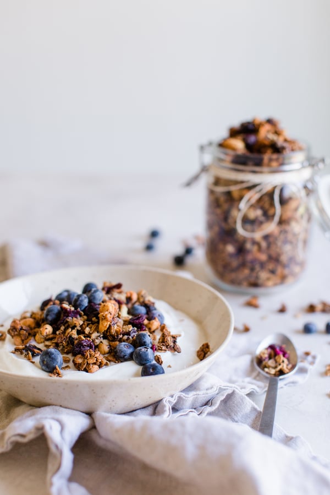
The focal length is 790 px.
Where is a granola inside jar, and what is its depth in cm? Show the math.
Position in the image: (257, 206)
Edge pixels: (253, 289), (262, 120)
Apparent size = √((262 - 253)² + (289 - 120)²) = 169 px
True size ≈ 15.3 cm
Distance from the camera = focal length · true size / apparent size = 790 · 15.3 / 169 = 71.5 cm
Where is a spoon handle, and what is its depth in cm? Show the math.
Position in the image: (269, 408)
Edge pixels: (265, 434), (274, 376)
Apparent size = √((274 - 265)² + (434 - 376)²) = 59 px
True size ≈ 4.0 cm
Distance from the camera = focal length · true size / apparent size = 790 · 4.0 / 59 = 53.6 cm
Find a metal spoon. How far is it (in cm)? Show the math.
Position in the image: (273, 380)
Edge pixels: (265, 434), (281, 333)
Apparent size = √((281 - 265)² + (434 - 333)²) = 102 px
True size ≈ 7.3 cm
Distance from the camera = focal length · true size / apparent size = 790 · 7.3 / 102 = 56.5 cm
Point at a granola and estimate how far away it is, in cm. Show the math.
Position in the image: (92, 328)
Edge pixels: (0, 336), (180, 335)
Apparent size = √((180 - 0)² + (336 - 335)²) = 180 px
True size ≈ 12.9 cm
Distance from the camera = focal length · true size / apparent size = 790 · 12.9 / 180 = 56.6 cm
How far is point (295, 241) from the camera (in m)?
0.73
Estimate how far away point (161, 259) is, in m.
0.86
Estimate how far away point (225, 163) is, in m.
0.72
